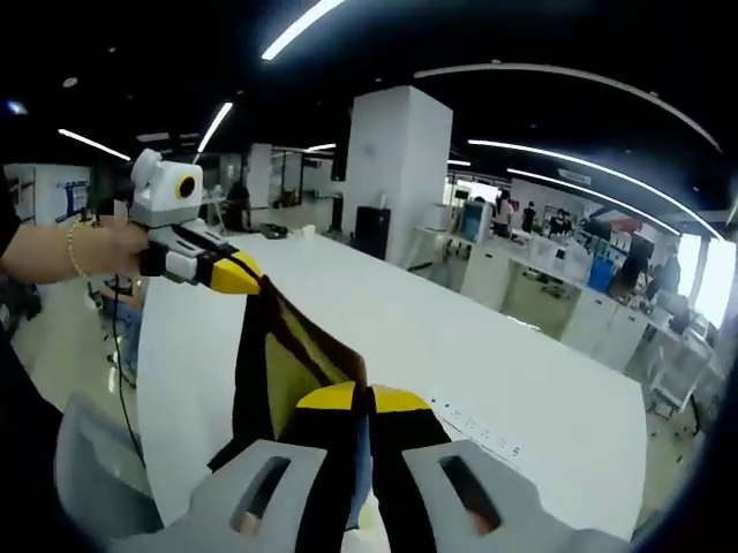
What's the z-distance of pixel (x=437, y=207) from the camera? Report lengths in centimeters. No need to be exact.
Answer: About 246 centimeters.
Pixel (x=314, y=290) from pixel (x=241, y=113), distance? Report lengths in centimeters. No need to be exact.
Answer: About 463 centimeters, straight-line.
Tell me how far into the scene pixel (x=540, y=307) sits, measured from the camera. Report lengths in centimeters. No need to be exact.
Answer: It's about 278 centimeters away.
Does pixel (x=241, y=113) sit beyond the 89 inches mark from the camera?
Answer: Yes.
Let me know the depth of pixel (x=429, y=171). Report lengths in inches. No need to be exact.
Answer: Looks like 115 inches.
